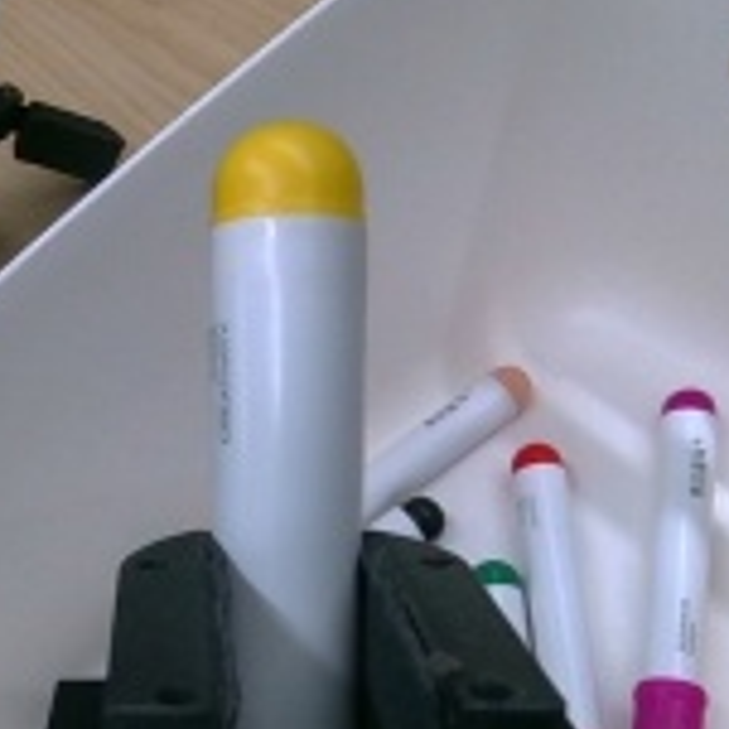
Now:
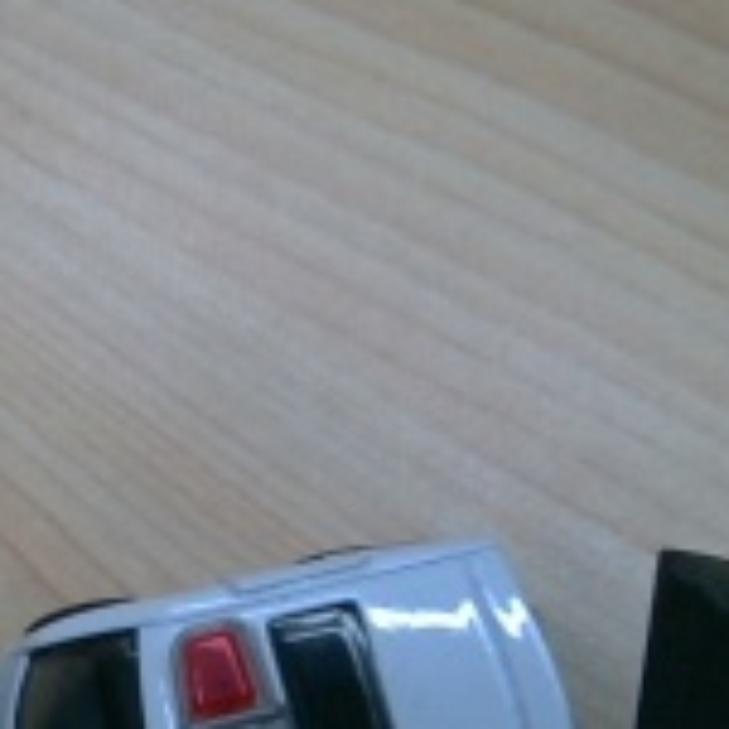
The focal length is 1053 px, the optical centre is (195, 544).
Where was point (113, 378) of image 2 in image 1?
out of view
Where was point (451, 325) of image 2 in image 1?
out of view
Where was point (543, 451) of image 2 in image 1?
out of view
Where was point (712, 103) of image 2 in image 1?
out of view
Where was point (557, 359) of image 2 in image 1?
out of view
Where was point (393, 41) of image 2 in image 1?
out of view
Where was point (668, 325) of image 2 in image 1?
out of view
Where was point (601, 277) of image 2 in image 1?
out of view
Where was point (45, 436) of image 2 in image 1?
out of view
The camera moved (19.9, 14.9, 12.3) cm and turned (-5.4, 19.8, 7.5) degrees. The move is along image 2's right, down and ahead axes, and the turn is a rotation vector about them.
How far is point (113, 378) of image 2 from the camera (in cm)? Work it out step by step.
Match in image 1: out of view, so can't triangulate
Depth ~ 14.2 cm
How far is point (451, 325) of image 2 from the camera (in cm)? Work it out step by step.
Match in image 1: out of view, so can't triangulate
Depth ~ 14.3 cm
